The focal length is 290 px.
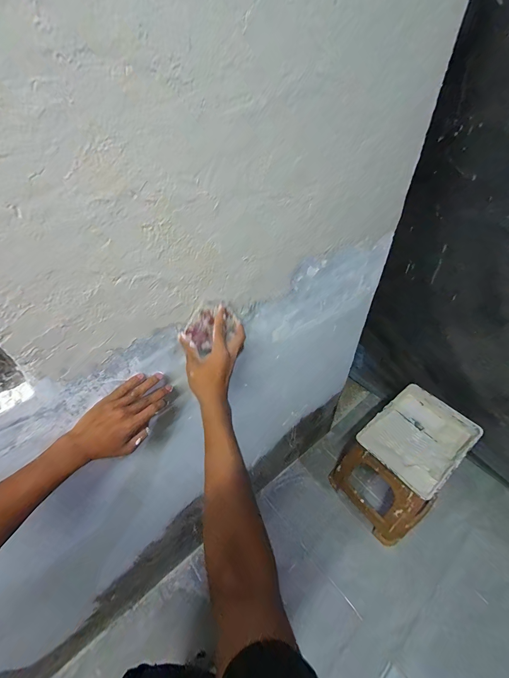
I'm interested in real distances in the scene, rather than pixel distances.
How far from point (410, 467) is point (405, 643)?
0.691 m

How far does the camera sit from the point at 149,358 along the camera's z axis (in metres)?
0.491

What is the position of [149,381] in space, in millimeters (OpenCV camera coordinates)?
(-181, 74, 495)

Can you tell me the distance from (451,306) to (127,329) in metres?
1.068

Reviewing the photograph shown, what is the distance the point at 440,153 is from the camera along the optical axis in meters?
0.697

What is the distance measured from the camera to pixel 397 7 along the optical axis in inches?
16.75

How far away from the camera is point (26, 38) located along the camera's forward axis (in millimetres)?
230

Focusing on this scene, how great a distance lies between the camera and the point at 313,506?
1.297 metres

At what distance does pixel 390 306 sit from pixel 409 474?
0.630 m

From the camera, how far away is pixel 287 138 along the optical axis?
1.401 ft

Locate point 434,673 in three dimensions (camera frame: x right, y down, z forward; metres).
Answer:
(0.596, 1.109, 0.953)

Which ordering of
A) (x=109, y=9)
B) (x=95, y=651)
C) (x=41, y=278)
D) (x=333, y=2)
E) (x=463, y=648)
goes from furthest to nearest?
(x=95, y=651) > (x=463, y=648) > (x=333, y=2) > (x=41, y=278) > (x=109, y=9)

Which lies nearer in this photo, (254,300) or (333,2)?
(333,2)

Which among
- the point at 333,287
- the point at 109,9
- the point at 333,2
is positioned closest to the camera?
the point at 109,9

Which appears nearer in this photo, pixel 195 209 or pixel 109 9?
pixel 109 9

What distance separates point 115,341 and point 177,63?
345 millimetres

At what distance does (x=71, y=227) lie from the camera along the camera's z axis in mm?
318

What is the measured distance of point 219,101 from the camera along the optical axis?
34.6 cm

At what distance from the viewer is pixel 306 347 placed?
2.744 feet

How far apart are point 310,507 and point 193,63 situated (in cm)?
148.3

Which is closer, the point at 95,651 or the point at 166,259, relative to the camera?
the point at 166,259

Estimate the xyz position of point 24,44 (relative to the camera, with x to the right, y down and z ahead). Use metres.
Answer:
(-0.185, -0.237, 0.231)

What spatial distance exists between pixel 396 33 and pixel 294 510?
150.0cm
